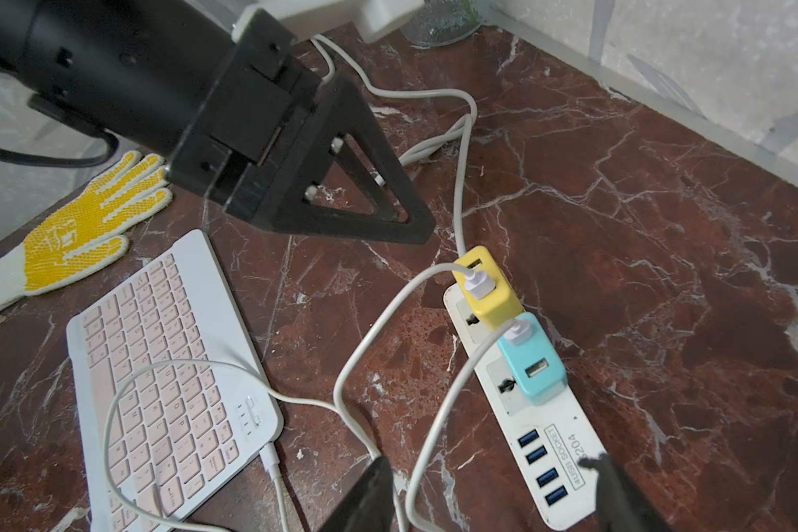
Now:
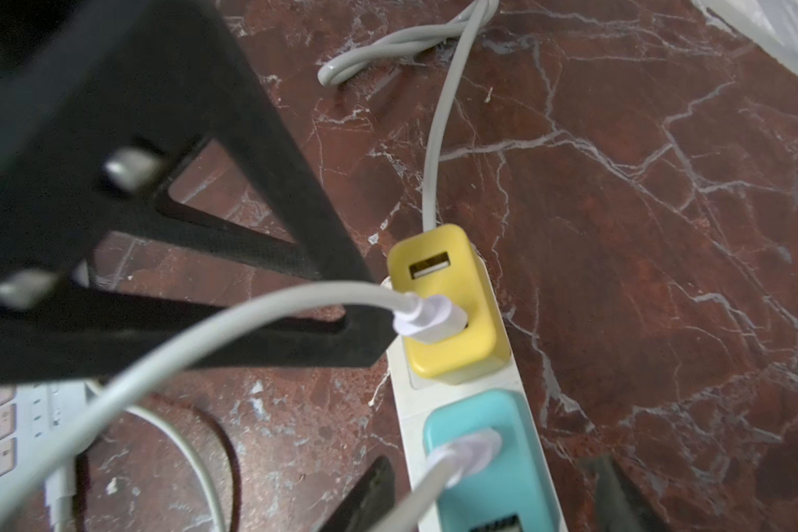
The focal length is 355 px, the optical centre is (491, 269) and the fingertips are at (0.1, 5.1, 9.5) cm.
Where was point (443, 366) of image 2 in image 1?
[488, 309]
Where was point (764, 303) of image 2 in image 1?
[672, 259]
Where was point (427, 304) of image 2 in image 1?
[476, 274]
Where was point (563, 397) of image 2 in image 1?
[563, 339]
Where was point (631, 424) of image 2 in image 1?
[605, 345]
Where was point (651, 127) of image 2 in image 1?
[587, 169]
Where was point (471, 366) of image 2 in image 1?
[502, 306]
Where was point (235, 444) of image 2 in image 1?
[370, 412]
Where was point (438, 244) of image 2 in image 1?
[473, 257]
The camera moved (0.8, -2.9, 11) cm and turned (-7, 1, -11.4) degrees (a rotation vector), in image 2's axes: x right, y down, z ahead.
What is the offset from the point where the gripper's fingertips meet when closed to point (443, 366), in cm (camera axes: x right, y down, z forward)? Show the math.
Match in image 1: (488, 309)
Lens distortion: small
With the camera's turn undone = (488, 309) rotated by (7, -1, 11.4) degrees = (478, 264)
Parallax in y = 264 - 366 = -102 px
Pixels from centre = 264 - 269 = -5 px
Depth = (focal length · move down - pixels from centre · move ahead) / parallax = (355 · (-2.9) - (-5) · 11) / (-102) = (-1029.5 - (-55)) / (-102) = -974.5 / (-102) = 9.6 cm
Right of the camera ≈ -1.3 cm
Down from the camera ≈ 2.4 cm
From the fingertips = (right, down, depth) - fingertips = (-1.3, 2.4, 9.6) - (0.1, 5.1, 9.5) = (-1.4, -2.7, 0.1) cm
Would closing now pinch that exact spot? no
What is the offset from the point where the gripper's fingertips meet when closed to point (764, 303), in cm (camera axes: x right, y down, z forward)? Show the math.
Match in image 1: (672, 259)
Lens distortion: small
With the camera's turn undone = (672, 259) rotated by (7, -1, 11.4) degrees = (668, 251)
Parallax in x = 668 - 764 = -96 px
Pixels from centre = 668 - 491 = 177 px
Depth = (focal length · move right - pixels from centre · move ahead) / parallax = (355 · 0.8 - 177 · 11) / (-96) = (284 - 1947) / (-96) = -1663 / (-96) = 17.3 cm
Right of the camera = (x - centre x) · depth / focal length = (764 - 491) · 17.3 / 355 = 13.3 cm
Down from the camera = (y - centre y) · depth / focal length = (303 - 269) · 17.3 / 355 = 1.7 cm
From the fingertips = (right, down, depth) - fingertips = (13.3, 1.7, 17.3) - (0.1, 5.1, 9.5) = (13.2, -3.4, 7.8) cm
Would closing now pinch that exact spot? no
